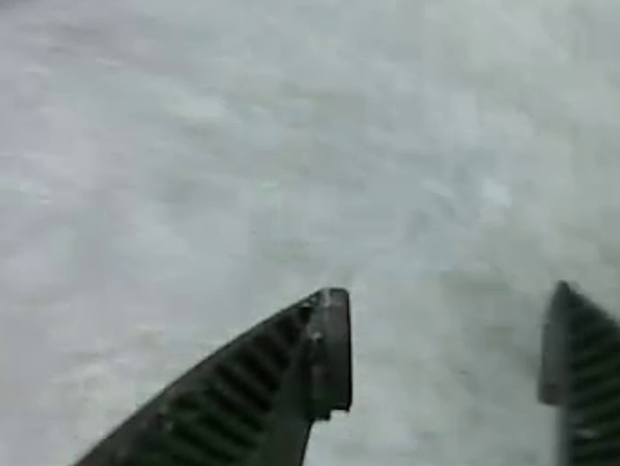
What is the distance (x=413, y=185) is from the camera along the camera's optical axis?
7.81 inches

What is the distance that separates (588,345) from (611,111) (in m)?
0.109

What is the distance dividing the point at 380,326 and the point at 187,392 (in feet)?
0.309

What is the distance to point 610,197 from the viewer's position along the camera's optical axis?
0.201m

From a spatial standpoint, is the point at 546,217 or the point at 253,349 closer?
the point at 253,349

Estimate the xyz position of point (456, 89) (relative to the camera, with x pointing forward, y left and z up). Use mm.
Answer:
(201, -36, 36)

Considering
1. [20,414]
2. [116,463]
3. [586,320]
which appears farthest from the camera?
[20,414]

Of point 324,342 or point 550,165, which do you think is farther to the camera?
point 550,165

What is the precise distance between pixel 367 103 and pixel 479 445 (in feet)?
0.280

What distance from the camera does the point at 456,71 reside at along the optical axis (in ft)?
0.660

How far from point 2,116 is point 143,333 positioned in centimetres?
6.0

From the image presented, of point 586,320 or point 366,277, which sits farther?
point 366,277

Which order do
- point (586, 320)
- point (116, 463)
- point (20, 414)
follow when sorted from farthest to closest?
point (20, 414)
point (586, 320)
point (116, 463)

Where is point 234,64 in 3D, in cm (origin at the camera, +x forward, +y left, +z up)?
(19.8, 1.8, 4.1)

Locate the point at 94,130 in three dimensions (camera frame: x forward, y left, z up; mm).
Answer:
(196, 50, 24)

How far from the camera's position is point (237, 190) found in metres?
0.196

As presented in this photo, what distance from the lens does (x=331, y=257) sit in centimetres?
19.6

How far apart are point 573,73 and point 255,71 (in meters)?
0.080

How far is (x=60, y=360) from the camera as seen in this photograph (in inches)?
7.53

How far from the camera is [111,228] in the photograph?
0.637ft

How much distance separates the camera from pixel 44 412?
19.0cm

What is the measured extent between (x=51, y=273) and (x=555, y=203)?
4.73 inches

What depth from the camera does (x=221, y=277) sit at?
7.65 inches
